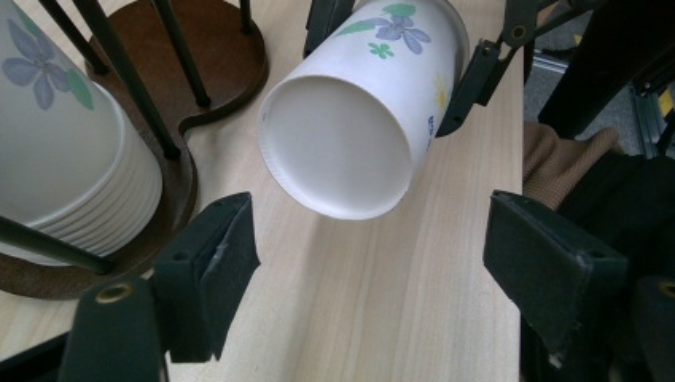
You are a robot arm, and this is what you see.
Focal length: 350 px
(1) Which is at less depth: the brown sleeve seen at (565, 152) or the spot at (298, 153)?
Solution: spot at (298, 153)
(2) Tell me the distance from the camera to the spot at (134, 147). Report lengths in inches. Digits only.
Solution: 5.7
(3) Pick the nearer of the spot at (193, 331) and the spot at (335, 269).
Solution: spot at (193, 331)
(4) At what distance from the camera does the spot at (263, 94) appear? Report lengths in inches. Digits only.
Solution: 8.8
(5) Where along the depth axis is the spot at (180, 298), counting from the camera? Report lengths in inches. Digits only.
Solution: 2.5
